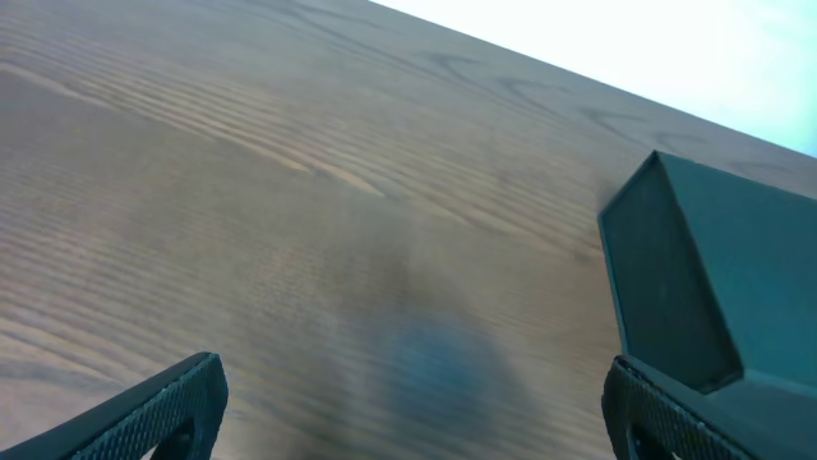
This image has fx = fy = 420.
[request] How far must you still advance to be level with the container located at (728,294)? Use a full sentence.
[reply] In the pointing direction, the distance still to close between the jaws and the container located at (728,294) is 0.123 metres.
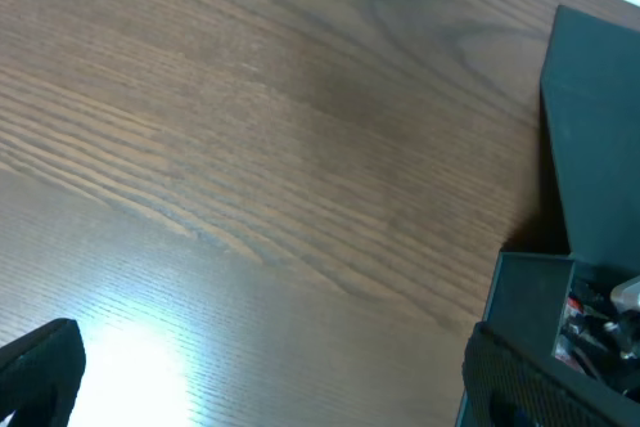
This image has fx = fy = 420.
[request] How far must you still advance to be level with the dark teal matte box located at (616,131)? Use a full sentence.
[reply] In the pointing direction, the distance still to close between the jaws and the dark teal matte box located at (616,131) is 0.294 metres.
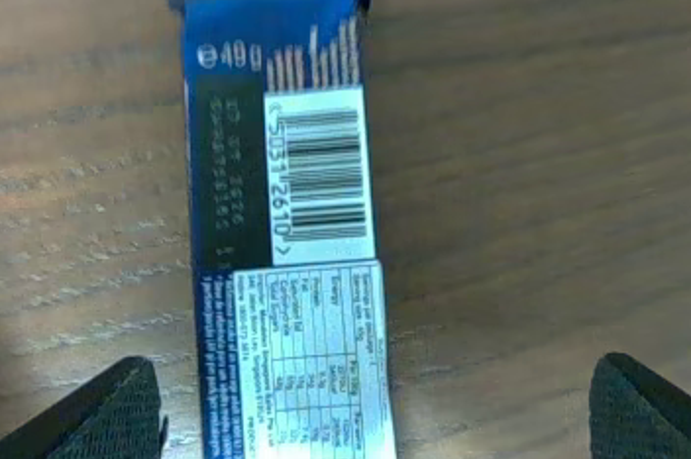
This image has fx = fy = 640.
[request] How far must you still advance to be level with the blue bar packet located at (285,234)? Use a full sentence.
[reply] In the pointing direction, the distance still to close between the jaws and the blue bar packet located at (285,234) is 0.030 metres.
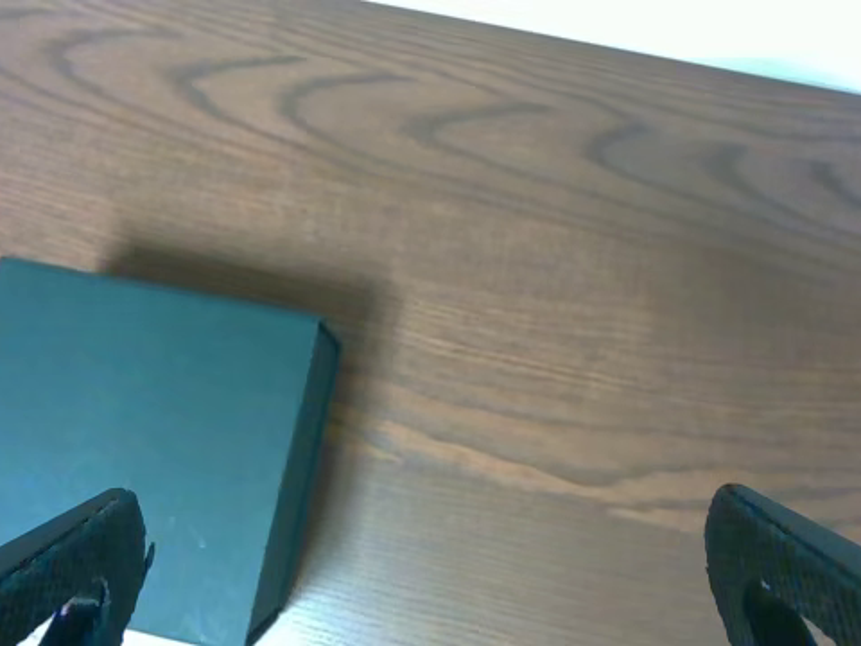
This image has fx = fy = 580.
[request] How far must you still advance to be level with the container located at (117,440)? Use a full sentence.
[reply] In the pointing direction, the distance still to close between the jaws and the container located at (117,440) is 0.188 metres.
